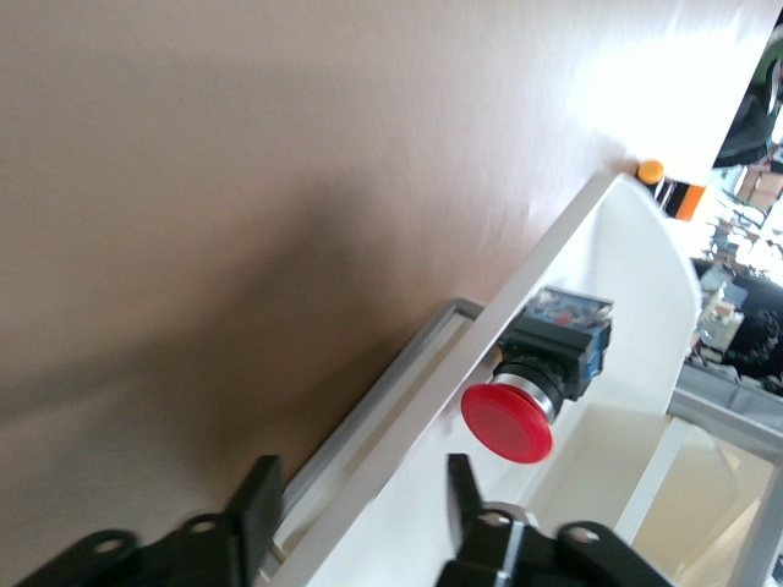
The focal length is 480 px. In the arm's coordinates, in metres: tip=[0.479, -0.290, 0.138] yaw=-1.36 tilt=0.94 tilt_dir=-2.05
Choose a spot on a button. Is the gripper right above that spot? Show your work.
Button: pixel (509, 421)
Spot straight below the gripper: (365, 478)
Error right in the picture ≈ 0.064 m
Error up in the picture ≈ -0.011 m, ignoring height (the point only appears above the landing spot because of the viewpoint)
Picture right, in the arm's axes = (cos(yaw), sin(yaw)) = (cos(-1.36), sin(-1.36)) = (0.209, -0.978)
Picture up, in the arm's axes = (-sin(yaw), cos(yaw)) = (0.978, 0.209)
Move = error right · picture right + error up · picture up = 0.064 · (0.209, -0.978) + (-0.011) · (0.978, 0.209) = (0.003, -0.065) m
Goal = tip + move = (0.479, -0.290) + (0.003, -0.065) = (0.482, -0.355) m
Length of the move = √(0.003² + (-0.065)²) = 0.065 m
Lined up (within 0.02 m)? 0.065 ≥ 0.02, so no
